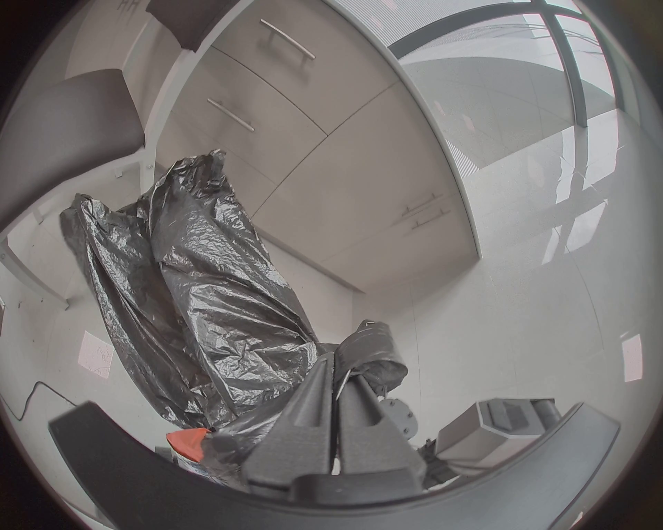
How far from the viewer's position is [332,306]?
100.7 centimetres

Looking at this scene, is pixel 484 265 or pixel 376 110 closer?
pixel 376 110

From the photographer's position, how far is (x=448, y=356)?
0.613 meters

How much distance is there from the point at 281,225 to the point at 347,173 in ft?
1.095

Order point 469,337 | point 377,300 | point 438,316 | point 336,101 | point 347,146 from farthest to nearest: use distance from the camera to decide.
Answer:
point 377,300 > point 438,316 > point 469,337 > point 347,146 > point 336,101

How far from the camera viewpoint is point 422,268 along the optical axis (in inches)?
32.63

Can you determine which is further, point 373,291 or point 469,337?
point 373,291

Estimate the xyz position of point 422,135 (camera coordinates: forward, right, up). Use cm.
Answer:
(36.0, 22.9, 32.7)

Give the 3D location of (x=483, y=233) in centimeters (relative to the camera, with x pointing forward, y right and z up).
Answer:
(72.1, 76.1, 15.7)

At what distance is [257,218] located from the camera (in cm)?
65.2

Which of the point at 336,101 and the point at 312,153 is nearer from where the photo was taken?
the point at 336,101

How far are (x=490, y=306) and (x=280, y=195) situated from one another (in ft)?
3.033

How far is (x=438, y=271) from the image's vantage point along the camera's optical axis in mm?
830

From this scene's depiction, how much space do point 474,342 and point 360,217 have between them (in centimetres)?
67.9

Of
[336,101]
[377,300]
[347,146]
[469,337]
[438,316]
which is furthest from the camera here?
[377,300]

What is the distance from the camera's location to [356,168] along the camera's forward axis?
463 mm

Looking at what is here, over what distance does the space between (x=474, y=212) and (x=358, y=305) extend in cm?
88.0

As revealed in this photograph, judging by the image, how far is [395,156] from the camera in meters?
0.419

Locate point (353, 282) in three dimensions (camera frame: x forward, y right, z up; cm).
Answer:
(99.8, 12.6, -9.9)

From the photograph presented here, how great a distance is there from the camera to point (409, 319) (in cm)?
83.1

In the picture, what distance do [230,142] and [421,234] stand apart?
71.8 cm

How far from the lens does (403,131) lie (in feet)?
1.186

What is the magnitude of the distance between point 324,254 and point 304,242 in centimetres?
11.2
